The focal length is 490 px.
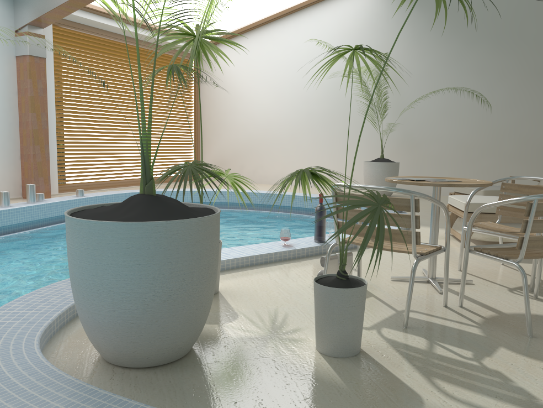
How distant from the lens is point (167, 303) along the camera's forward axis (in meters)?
1.94

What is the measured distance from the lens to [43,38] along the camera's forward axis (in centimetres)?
759

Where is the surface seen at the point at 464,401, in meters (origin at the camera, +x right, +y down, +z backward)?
(0.73, 0.74, -1.84)

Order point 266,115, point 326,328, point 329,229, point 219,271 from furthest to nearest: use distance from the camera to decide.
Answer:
point 266,115 > point 329,229 > point 219,271 > point 326,328

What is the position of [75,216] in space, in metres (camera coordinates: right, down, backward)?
(-0.84, 0.05, -2.10)

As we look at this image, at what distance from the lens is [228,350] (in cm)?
225

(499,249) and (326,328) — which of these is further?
(499,249)

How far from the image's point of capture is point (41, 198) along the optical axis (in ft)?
22.5

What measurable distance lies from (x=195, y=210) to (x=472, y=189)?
194 inches

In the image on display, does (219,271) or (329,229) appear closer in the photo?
(219,271)

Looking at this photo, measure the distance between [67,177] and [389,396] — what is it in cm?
849

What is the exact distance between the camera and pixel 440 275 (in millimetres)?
3634

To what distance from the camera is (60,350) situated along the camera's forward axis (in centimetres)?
222

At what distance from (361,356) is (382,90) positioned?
25.3ft

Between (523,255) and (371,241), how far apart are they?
85cm

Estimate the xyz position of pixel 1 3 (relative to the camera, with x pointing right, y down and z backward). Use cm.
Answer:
(-400, -296, -729)

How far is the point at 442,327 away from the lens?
2588 mm

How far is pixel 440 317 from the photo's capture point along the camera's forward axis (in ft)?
8.96

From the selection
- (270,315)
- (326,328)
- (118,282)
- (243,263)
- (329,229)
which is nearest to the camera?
(118,282)

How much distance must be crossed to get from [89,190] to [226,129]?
376 centimetres

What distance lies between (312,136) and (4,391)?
9.42 meters

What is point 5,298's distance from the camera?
3.73 metres

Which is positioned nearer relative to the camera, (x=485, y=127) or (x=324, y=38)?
(x=485, y=127)
